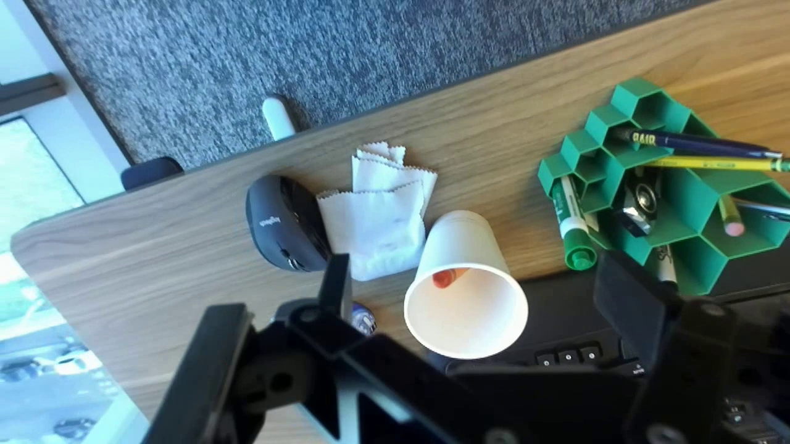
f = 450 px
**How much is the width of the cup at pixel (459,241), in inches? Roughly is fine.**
3

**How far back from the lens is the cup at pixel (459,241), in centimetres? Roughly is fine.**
35

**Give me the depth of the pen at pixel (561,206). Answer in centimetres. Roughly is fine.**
32

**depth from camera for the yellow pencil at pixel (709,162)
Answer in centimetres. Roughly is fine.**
28

